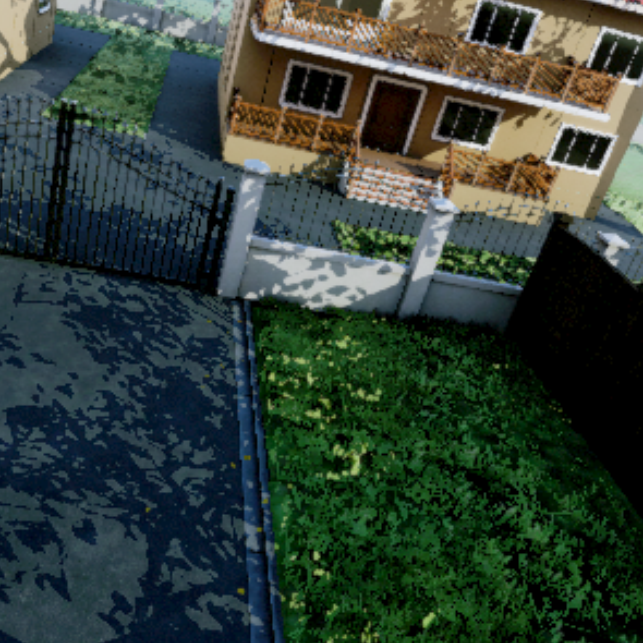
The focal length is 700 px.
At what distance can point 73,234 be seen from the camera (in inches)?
513

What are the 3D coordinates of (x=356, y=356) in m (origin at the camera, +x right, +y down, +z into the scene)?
(0.53, 0.52, 11.60)

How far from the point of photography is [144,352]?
10.3 meters

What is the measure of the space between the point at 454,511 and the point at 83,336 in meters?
5.69

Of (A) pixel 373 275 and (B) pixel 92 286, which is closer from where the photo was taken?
(B) pixel 92 286

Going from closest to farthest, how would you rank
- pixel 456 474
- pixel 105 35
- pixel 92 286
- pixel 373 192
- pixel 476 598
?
pixel 476 598 → pixel 456 474 → pixel 92 286 → pixel 373 192 → pixel 105 35

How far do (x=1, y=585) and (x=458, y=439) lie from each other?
6.42 metres

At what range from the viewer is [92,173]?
16033 mm

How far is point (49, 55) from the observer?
25411 mm

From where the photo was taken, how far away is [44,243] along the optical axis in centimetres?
1164

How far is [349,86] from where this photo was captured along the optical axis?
2087 cm

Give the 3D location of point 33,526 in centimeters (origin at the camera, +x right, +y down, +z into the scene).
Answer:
(-296, 207, 712)

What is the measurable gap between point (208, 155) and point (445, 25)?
809cm

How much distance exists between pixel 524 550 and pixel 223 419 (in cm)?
406

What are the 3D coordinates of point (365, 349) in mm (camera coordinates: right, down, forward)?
(683, 423, 11813)

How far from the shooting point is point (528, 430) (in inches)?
435

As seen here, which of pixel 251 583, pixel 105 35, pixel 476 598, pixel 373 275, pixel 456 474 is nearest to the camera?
pixel 251 583

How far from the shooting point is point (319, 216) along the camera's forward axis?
17557 millimetres

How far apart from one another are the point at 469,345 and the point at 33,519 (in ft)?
27.2

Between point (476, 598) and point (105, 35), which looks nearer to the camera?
point (476, 598)

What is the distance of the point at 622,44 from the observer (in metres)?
21.6

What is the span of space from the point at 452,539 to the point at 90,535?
4.17m

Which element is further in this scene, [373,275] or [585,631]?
[373,275]
